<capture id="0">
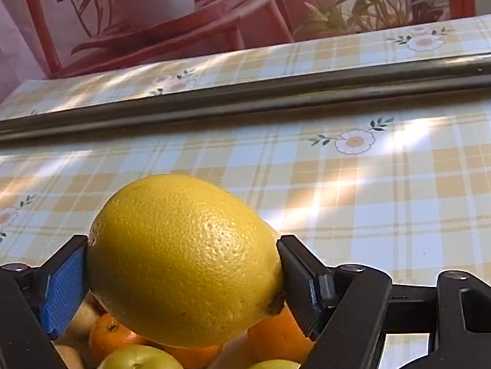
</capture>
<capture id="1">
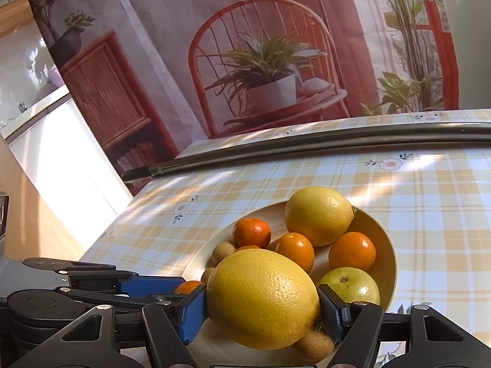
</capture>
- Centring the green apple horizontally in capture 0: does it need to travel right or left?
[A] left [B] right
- B
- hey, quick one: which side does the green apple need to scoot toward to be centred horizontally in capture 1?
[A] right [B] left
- B
